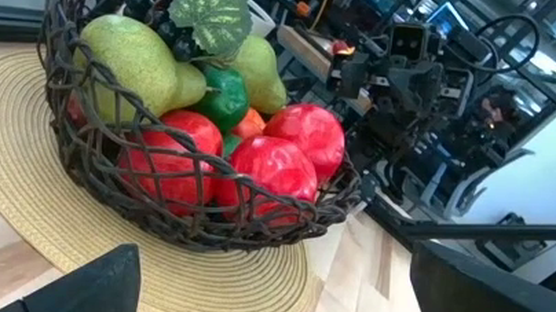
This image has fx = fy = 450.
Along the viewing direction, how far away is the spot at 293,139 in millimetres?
412 mm
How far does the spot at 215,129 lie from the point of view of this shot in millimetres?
348 mm
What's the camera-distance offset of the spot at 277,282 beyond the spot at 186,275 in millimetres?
80 mm
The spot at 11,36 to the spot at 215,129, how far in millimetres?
250 mm
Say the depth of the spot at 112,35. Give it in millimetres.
284 mm
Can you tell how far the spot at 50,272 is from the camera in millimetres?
259 mm
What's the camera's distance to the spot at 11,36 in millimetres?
427 mm
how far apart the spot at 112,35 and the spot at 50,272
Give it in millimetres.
156 mm
